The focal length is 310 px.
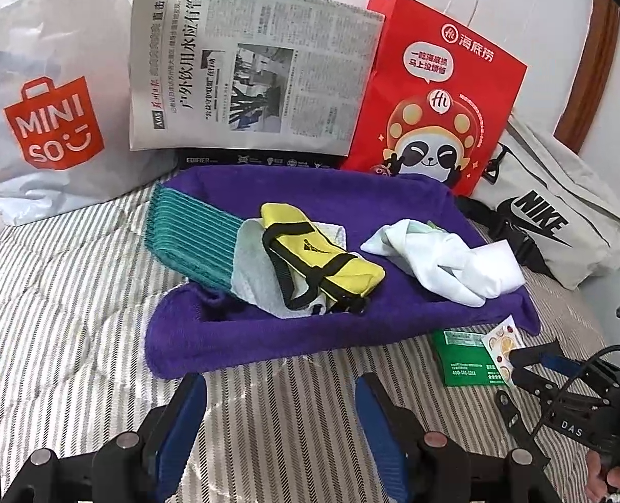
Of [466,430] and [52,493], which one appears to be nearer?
[52,493]

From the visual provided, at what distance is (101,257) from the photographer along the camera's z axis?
0.243 metres

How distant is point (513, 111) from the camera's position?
0.375 m

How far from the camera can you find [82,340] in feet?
0.597

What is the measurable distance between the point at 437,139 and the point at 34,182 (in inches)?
19.32

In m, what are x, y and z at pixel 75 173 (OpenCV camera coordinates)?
(-0.230, -0.090, 0.244)

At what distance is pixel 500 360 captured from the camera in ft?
0.818

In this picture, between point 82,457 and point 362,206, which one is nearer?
point 82,457

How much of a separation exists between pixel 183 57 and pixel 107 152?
0.126m

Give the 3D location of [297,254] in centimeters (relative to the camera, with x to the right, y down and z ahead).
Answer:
(-0.9, 0.2, 22.6)

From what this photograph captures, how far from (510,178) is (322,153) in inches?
11.95

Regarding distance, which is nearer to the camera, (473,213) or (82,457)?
(82,457)

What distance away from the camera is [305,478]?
0.497ft

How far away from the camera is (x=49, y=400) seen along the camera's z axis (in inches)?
5.47

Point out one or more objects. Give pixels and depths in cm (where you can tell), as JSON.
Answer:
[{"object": "newspaper", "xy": [245, 72], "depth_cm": 29.9}, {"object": "grey Nike bag", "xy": [546, 220]}, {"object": "white Miniso bag", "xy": [41, 97]}, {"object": "purple towel", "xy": [337, 332], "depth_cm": 20.8}, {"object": "teal-striped cloth", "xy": [189, 235], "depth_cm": 19.5}, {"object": "red panda paper bag", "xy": [433, 97], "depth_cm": 35.5}]

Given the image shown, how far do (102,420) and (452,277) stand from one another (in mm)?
281

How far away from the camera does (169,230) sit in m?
0.183

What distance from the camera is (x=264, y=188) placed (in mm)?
335
